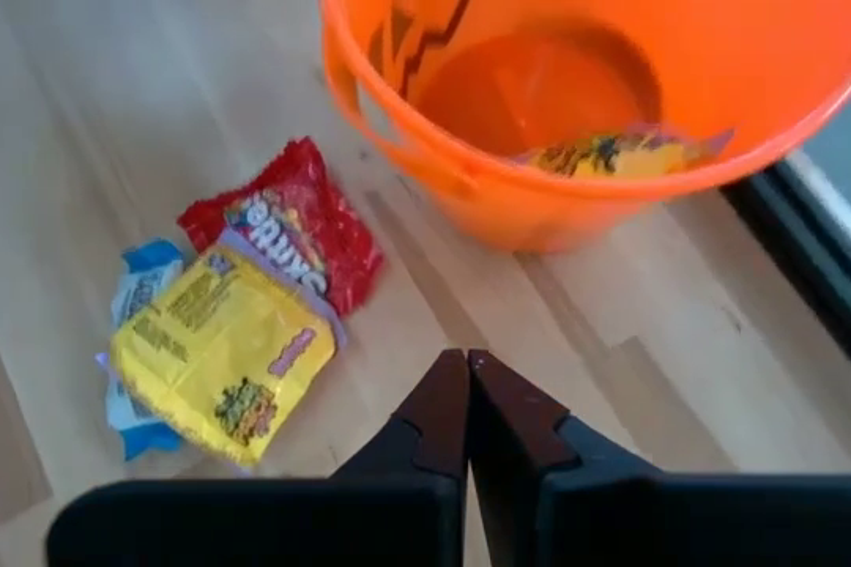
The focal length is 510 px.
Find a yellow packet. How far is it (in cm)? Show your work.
Pixel: (221, 352)
Endpoints: (167, 421), (282, 276)
Size in pixels = sqrt((282 - 167)**2 + (421 - 276)**2) = 185 px
Actual size ~ 7.1 cm
Distance = focal length * actual size / size in pixels = 510 * 7.1 / 185 = 19.6 cm
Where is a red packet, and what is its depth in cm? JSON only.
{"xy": [292, 213], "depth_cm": 22.5}
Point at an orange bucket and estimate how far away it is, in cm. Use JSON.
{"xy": [498, 77], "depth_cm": 24.4}
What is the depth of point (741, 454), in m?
0.209
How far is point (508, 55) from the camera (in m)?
0.245
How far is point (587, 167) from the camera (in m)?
0.175
